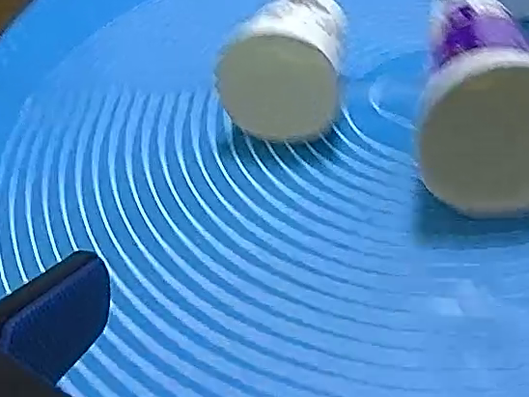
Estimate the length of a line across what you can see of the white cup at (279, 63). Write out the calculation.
True span ≈ 6.5 cm
Opposite edges: (217, 60), (340, 67)
Span in the image = sqrt((340 - 217)^2 + (67 - 60)^2) = 123 px
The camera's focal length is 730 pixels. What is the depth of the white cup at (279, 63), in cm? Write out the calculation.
Depth = focal length * true span / span in the image = 730 * 6.5 / 123 = 38.6 cm
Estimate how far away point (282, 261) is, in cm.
31.5
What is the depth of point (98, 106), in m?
0.43
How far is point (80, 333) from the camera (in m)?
0.13
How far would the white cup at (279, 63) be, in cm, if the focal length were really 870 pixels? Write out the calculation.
Depth = focal length * true span / span in the image = 870 * 6.5 / 123 = 46.0 cm
